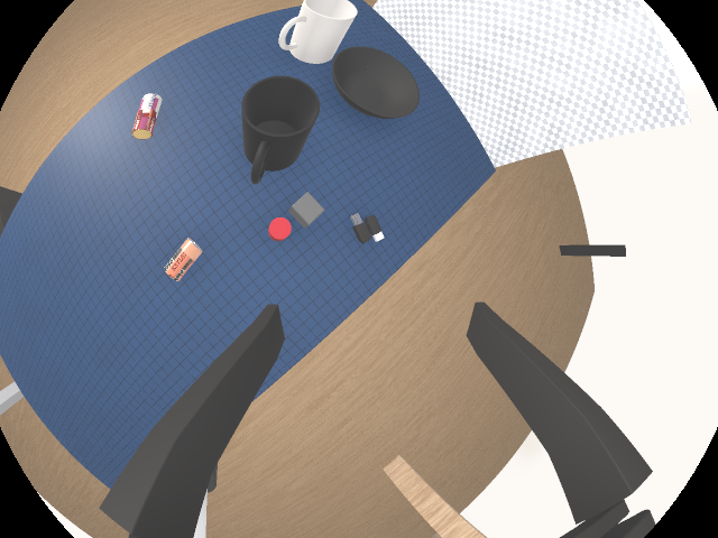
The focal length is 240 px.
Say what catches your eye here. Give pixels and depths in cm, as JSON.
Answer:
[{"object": "bowl", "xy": [375, 83], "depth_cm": 34.8}, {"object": "cylinder", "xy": [279, 229], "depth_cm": 27.9}, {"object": "mug", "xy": [277, 116], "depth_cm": 27.9}, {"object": "battery", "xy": [183, 259], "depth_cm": 23.6}, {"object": "plug", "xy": [360, 229], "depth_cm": 33.7}, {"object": "block", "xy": [306, 210], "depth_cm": 28.6}]

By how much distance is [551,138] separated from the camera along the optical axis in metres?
0.367

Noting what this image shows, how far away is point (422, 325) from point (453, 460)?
5.760 feet

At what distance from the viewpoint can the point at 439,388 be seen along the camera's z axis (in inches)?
65.73

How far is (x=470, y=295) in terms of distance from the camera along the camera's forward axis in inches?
68.64

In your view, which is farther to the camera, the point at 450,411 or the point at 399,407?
the point at 450,411

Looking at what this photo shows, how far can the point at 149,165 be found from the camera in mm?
225

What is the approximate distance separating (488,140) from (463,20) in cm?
31.7

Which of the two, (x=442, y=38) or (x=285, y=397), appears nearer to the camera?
(x=442, y=38)

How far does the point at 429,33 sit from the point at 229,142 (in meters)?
0.542

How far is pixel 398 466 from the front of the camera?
1.456m

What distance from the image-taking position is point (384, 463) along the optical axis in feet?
4.967

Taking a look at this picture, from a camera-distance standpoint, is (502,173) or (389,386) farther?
(502,173)

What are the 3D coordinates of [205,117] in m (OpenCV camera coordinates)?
(-0.218, -0.216, 0.252)

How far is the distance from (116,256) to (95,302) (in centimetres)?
7.9

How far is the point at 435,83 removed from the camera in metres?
0.410

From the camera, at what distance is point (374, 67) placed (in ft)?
1.084

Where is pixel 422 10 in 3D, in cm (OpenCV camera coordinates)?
(15.1, -61.7, 33.1)
